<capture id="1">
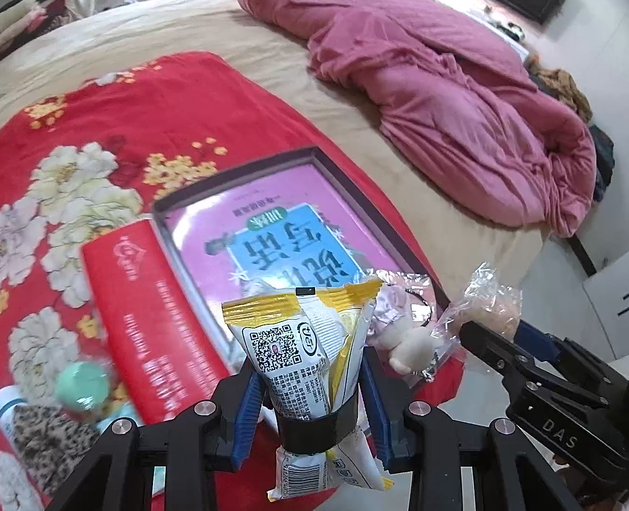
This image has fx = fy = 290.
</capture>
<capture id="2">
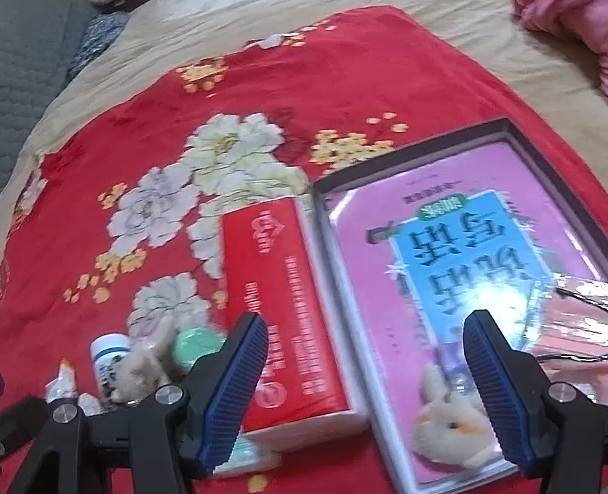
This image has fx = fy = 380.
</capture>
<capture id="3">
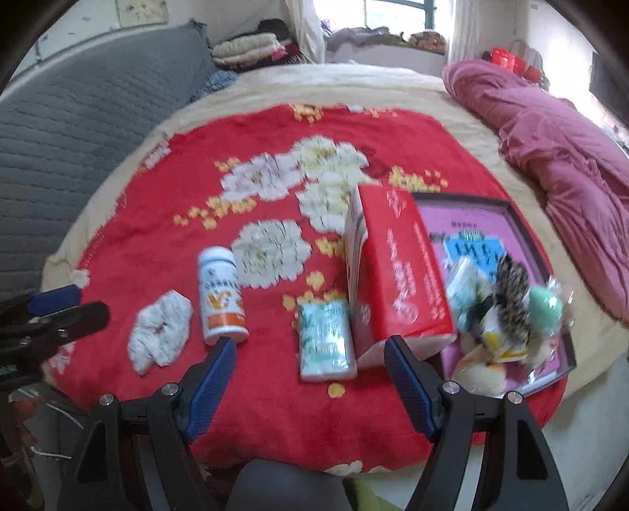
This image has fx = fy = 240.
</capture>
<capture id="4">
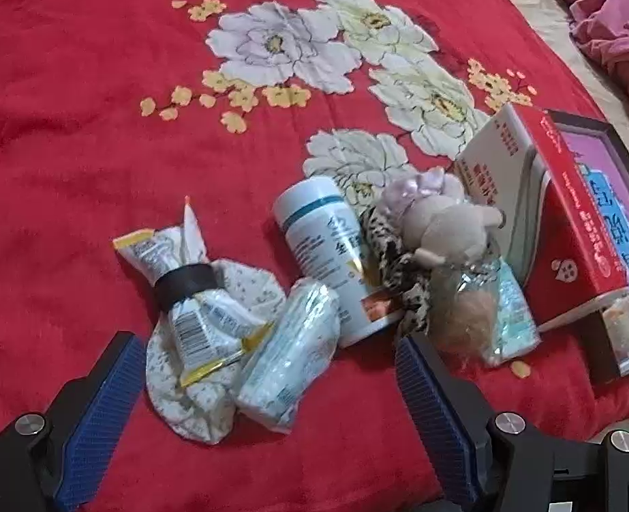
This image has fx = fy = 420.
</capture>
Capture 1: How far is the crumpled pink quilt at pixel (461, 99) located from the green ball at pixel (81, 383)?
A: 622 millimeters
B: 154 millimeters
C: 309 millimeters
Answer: A
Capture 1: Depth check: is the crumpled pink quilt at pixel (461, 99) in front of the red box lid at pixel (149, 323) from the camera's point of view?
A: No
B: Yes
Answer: A
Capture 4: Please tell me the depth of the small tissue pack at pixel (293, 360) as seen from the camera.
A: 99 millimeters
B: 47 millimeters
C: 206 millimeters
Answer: C
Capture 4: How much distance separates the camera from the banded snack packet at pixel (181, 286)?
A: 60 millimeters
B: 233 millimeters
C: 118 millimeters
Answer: B
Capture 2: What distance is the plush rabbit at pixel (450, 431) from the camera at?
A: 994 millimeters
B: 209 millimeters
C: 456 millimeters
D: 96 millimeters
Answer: B
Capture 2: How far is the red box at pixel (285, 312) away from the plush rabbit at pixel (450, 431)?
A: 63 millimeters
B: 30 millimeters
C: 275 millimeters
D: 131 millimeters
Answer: D
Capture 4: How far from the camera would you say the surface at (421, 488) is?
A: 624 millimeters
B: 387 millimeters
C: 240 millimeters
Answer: C
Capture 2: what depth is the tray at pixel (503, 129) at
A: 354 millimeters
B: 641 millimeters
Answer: A
